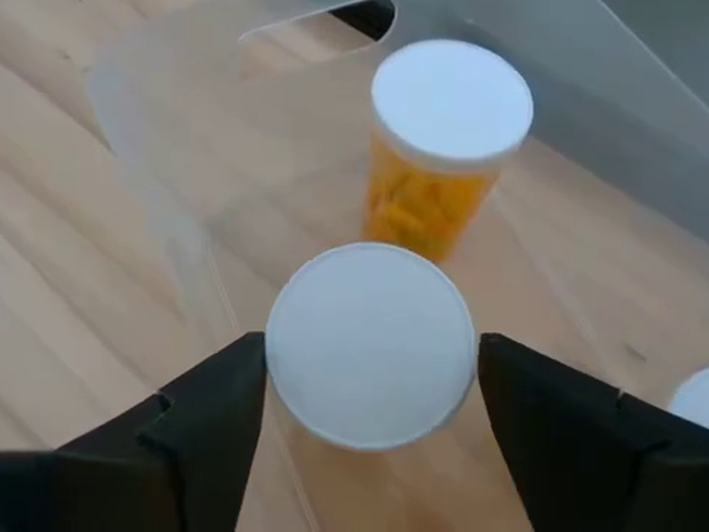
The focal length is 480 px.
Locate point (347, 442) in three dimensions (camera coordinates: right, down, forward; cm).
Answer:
(-0.1, 3.5, 9.4)

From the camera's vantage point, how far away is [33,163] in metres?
0.202

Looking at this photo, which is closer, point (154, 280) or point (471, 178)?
point (471, 178)

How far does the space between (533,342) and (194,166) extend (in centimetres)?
15.6

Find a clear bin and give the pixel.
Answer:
(160, 176)

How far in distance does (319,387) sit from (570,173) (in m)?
0.167

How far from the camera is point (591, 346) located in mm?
181

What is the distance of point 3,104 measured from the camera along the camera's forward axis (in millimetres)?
214

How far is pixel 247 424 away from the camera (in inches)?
3.44

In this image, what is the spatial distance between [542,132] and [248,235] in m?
0.140

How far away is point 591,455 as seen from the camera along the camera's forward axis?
0.069 meters

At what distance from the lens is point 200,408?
6.8 cm

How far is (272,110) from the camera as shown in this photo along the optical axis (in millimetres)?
222

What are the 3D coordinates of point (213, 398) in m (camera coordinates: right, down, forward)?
(-0.021, 0.020, 0.071)

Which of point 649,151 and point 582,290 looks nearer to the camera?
point 582,290

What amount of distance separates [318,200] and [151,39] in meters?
0.129

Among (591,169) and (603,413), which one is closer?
(603,413)

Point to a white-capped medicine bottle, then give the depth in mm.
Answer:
(371, 345), 101 mm

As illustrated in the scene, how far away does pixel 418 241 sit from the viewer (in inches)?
6.47
